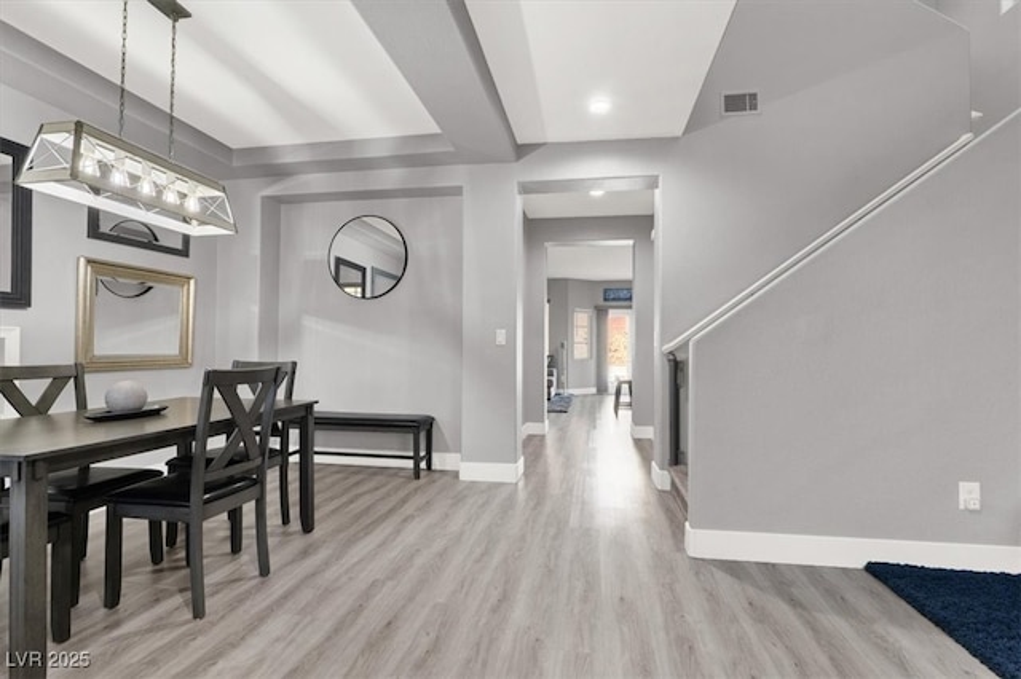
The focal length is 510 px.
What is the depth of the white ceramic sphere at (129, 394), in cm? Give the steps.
Edges: (104, 397), (148, 397)
Actual size: about 21.1 cm
Size in pixels = 148 - 104 = 44 px
Depth = focal length * actual size / size in pixels = 510 * 21.1 / 44 = 244.6 cm
